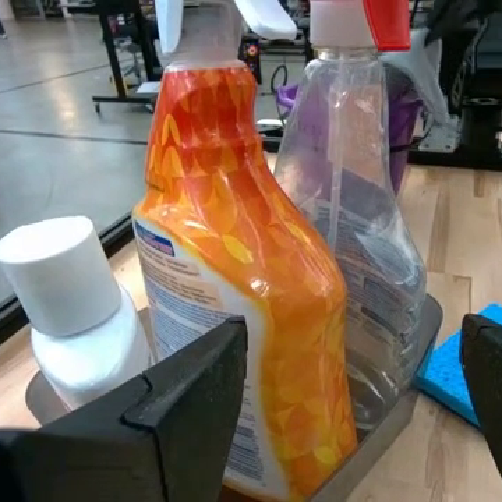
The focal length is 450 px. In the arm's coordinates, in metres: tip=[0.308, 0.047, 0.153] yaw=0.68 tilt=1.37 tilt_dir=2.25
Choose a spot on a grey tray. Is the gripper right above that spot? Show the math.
Grey tray: at (377, 438)
Spot straight below the gripper: below the picture
Gap right in the picture ≈ 0.019 m
Gap up in the picture ≈ 0.076 m
Picture right, in the arm's axes = (cos(yaw), sin(yaw)) = (cos(0.68), sin(0.68)) = (0.778, 0.629)
Picture up, in the arm's axes = (-sin(yaw), cos(yaw)) = (-0.629, 0.778)
Move = gap right × picture right + gap up × picture up = 0.019 × (0.778, 0.629) + 0.076 × (-0.629, 0.778) = (-0.033, 0.071) m
Goal = tip + move = (0.308, 0.047) + (-0.033, 0.071) = (0.275, 0.118) m
Distance to move = √((-0.033)² + 0.071²) = 0.078 m
Lined up (within 0.02 m)? 0.078 ≥ 0.02, so no
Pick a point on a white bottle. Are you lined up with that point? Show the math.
White bottle: at (92, 353)
Spot straight below the gripper: below the picture
Gap right in the picture ≈ -0.078 m
Gap up in the picture ≈ 0.017 m
Picture right, in the arm's axes = (cos(yaw), sin(yaw)) = (cos(0.68), sin(0.68)) = (0.778, 0.629)
Picture up, in the arm's axes = (-sin(yaw), cos(yaw)) = (-0.629, 0.778)
Move = gap right × picture right + gap up × picture up = -0.078 × (0.778, 0.629) + 0.017 × (-0.629, 0.778) = (-0.071, -0.036) m
Goal = tip + move = (0.308, 0.047) + (-0.071, -0.036) = (0.237, 0.011) m
Distance to move = √((-0.071)² + (-0.036)²) = 0.080 m
Lined up (within 0.02 m)? 0.080 ≥ 0.02, so no
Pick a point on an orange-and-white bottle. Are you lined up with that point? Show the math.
Orange-and-white bottle: at (237, 260)
Spot straight below the gripper: below the picture
Gap right in the picture ≈ -0.042 m
Gap up in the picture ≈ 0.072 m
Picture right, in the arm's axes = (cos(yaw), sin(yaw)) = (cos(0.68), sin(0.68)) = (0.778, 0.629)
Picture up, in the arm's axes = (-sin(yaw), cos(yaw)) = (-0.629, 0.778)
Move = gap right × picture right + gap up × picture up = -0.042 × (0.778, 0.629) + 0.072 × (-0.629, 0.778) = (-0.078, 0.030) m
Goal = tip + move = (0.308, 0.047) + (-0.078, 0.030) = (0.230, 0.077) m
Distance to move = √((-0.078)² + 0.030²) = 0.084 m
Lined up (within 0.02 m)? 0.084 ≥ 0.02, so no
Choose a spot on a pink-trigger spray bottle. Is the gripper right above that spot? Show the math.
Pink-trigger spray bottle: at (331, 172)
Spot straight below the gripper: below the picture
Gap right in the picture ≈ -0.003 m
Gap up in the picture ≈ 0.123 m
Picture right, in the arm's axes = (cos(yaw), sin(yaw)) = (cos(0.68), sin(0.68)) = (0.778, 0.629)
Picture up, in the arm's axes = (-sin(yaw), cos(yaw)) = (-0.629, 0.778)
Move = gap right × picture right + gap up × picture up = -0.003 × (0.778, 0.629) + 0.123 × (-0.629, 0.778) = (-0.080, 0.094) m
Goal = tip + move = (0.308, 0.047) + (-0.080, 0.094) = (0.228, 0.141) m
Distance to move = √((-0.080)² + 0.094²) = 0.123 m
Lined up (within 0.02 m)? 0.123 ≥ 0.02, so no
